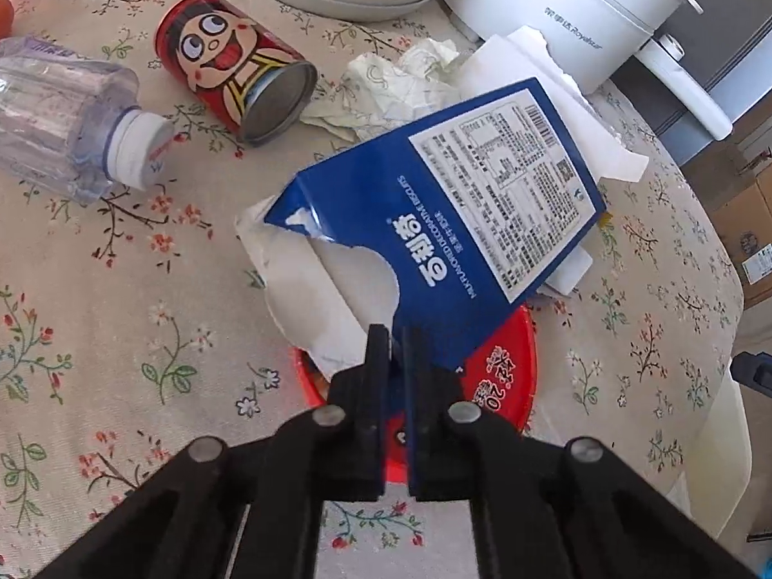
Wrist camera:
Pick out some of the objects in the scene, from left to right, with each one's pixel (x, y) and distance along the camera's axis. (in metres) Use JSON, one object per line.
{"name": "crumpled white tissue", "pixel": [376, 95], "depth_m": 0.197}
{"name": "red plastic lid", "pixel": [501, 376], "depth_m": 0.171}

